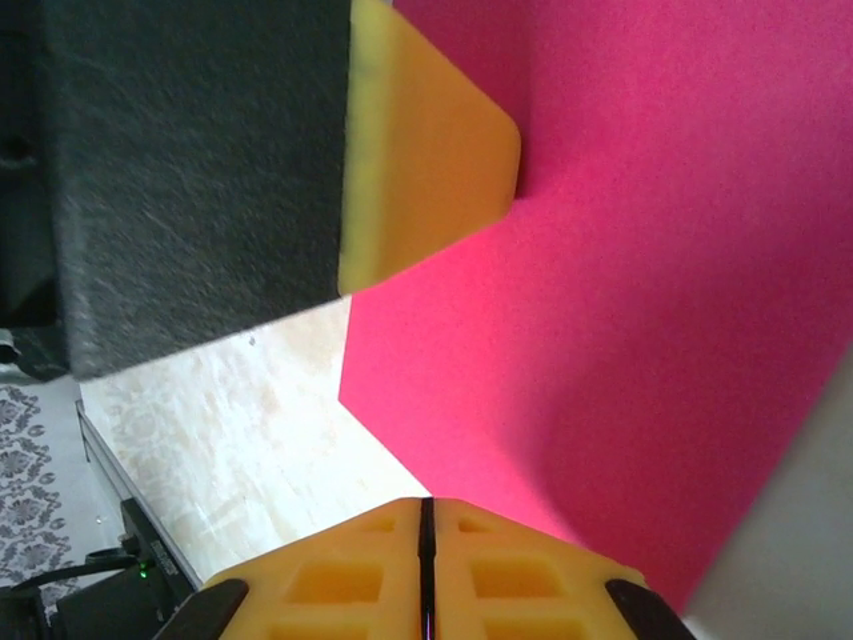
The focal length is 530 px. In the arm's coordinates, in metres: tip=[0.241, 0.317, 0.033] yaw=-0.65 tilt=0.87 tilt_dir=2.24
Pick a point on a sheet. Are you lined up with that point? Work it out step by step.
Sheet: pixel (627, 307)
Spot straight below the gripper: (511, 479)
Gap right in the image ≈ 0.021 m
Gap up in the image ≈ 0.040 m
Image right, in the arm's axes = (cos(yaw), sin(yaw)) = (cos(-0.65), sin(-0.65)) = (0.796, -0.605)
Image up, in the arm's axes = (-sin(yaw), cos(yaw)) = (0.605, 0.796)
Move = gap right * image right + gap up * image up = 0.021 * (0.796, -0.605) + 0.040 * (0.605, 0.796) = (0.041, 0.019) m
Goal = tip + move = (0.241, 0.317) + (0.041, 0.019) = (0.282, 0.336) m
Distance to move = sqrt(0.041^2 + 0.019^2) = 0.045 m
Lined up (within 0.02 m)? 0.045 >= 0.02, so no
